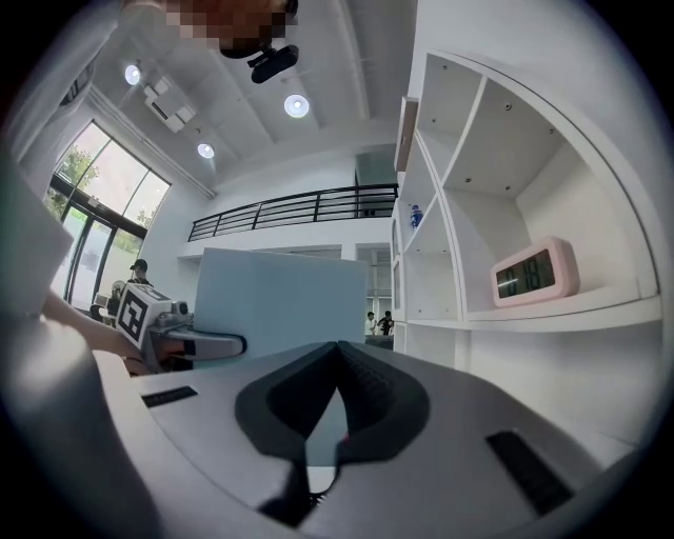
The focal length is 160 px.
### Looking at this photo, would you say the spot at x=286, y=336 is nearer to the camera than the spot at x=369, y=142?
Yes

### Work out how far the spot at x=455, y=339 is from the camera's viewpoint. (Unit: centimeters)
About 55.7cm

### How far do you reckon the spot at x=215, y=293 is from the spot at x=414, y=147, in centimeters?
About 73.7cm

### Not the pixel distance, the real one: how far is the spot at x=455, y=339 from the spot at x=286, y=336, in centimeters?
About 71.9cm

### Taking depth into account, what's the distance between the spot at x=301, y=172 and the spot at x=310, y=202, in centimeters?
About 113.6cm

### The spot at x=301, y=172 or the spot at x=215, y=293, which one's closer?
The spot at x=215, y=293

